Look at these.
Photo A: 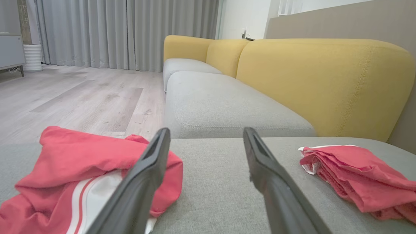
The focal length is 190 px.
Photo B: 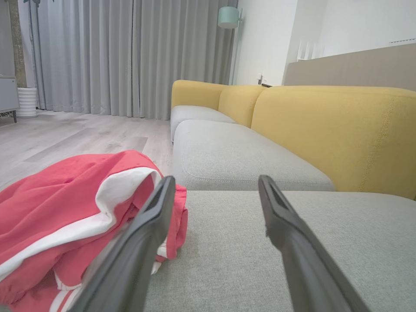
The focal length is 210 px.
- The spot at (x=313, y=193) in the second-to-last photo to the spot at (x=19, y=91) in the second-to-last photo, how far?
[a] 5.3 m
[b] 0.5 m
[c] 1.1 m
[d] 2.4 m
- d
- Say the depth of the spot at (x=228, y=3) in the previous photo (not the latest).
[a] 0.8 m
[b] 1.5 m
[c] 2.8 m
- c
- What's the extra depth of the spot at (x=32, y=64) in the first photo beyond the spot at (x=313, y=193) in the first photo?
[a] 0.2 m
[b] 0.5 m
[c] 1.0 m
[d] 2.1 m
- d
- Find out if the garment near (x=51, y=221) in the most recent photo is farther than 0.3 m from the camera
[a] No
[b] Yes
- a
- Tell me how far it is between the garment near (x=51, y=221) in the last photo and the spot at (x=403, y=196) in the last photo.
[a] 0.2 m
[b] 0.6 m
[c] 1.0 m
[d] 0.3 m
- c
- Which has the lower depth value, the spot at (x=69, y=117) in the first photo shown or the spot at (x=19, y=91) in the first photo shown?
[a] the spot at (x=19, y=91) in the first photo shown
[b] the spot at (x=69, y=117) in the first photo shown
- b
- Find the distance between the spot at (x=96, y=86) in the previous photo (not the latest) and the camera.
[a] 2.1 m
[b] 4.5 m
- a
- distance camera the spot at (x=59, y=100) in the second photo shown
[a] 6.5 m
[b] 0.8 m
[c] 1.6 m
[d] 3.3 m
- d
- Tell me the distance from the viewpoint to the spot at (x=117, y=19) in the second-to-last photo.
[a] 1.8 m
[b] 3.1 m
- b
